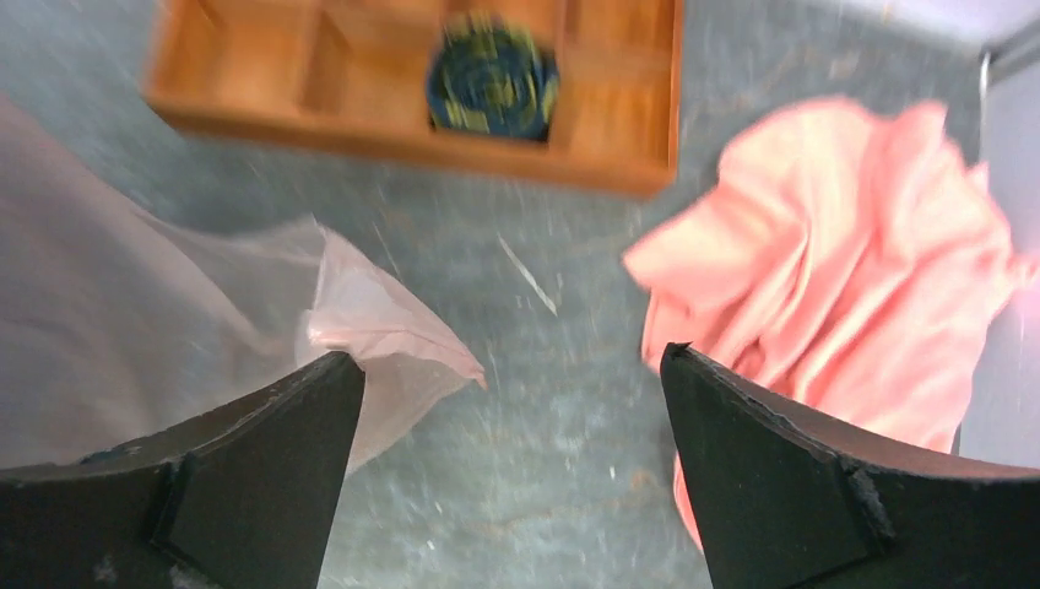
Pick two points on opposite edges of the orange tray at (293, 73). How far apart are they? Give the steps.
Real size ≈ 34.6 cm
Edges: (146, 98), (678, 98)
Apparent size = 678 − 146 = 532 px
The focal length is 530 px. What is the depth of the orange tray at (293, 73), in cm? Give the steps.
Depth = focal length × real size / apparent size = 530 × 34.6 / 532 = 34.5 cm
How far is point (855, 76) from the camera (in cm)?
46.0
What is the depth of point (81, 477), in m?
0.055
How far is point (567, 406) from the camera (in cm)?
37.7
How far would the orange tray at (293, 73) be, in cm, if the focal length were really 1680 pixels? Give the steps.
Depth = focal length × real size / apparent size = 1680 × 34.6 / 532 = 109.3 cm
